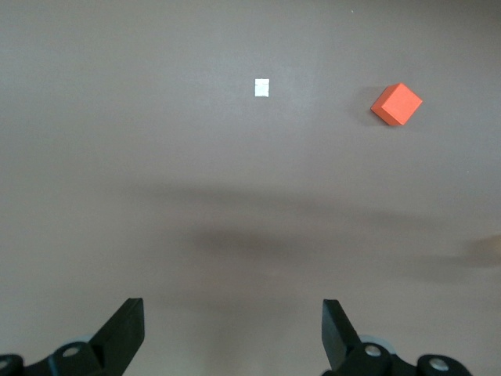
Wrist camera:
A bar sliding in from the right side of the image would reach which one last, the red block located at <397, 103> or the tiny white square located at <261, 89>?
The tiny white square.
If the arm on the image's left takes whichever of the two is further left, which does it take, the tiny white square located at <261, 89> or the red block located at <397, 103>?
The tiny white square.
